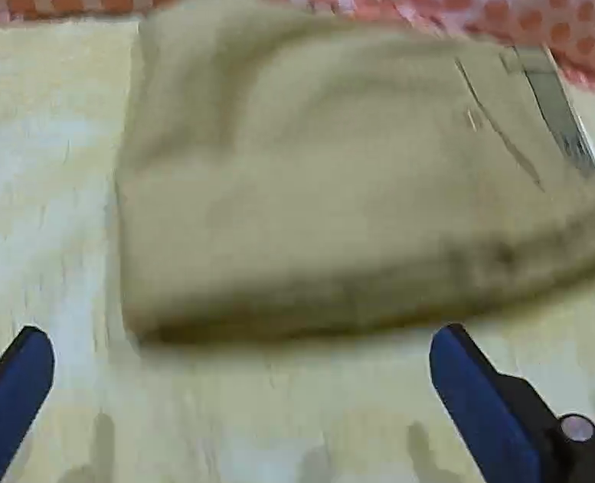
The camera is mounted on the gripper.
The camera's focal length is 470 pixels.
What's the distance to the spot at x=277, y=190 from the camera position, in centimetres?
Around 19.2 centimetres.

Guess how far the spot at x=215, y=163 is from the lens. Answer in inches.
Around 8.2 inches.

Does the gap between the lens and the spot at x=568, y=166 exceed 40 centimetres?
No.

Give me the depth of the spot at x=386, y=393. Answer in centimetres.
Around 16.8 centimetres.

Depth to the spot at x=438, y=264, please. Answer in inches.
Around 6.7 inches.

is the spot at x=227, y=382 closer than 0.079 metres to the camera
No.

